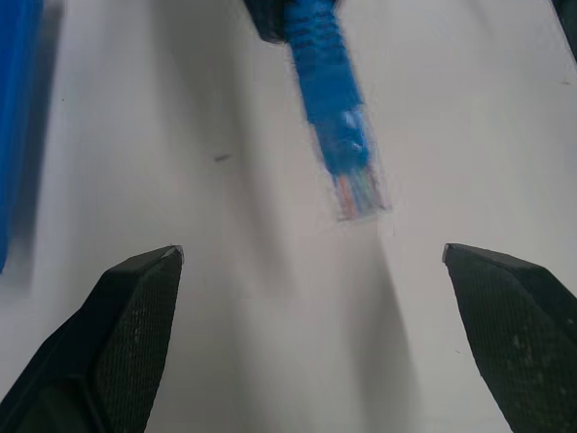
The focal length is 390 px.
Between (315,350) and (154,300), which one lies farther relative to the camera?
(315,350)

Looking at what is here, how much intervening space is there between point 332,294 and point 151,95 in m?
0.11

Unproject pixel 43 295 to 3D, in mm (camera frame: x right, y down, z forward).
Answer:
(-82, 26, 125)

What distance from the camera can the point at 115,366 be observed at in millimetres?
62

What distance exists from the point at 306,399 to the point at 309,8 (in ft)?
0.36

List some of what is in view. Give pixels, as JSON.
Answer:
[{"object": "blue cable", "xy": [335, 104]}]

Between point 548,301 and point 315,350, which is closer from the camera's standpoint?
point 548,301

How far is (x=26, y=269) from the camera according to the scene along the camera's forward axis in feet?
0.42

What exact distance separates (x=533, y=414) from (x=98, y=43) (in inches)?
7.49

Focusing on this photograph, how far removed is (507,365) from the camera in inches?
2.93

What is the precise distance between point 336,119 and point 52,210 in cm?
11.2

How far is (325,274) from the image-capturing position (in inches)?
5.42

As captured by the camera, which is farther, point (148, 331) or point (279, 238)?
point (279, 238)

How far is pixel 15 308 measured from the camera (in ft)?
0.40

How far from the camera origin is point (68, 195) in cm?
13.8

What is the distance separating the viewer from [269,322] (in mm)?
129

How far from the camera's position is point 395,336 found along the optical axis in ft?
0.43

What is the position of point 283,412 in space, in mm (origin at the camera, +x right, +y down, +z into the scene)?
(-2, 62, 120)
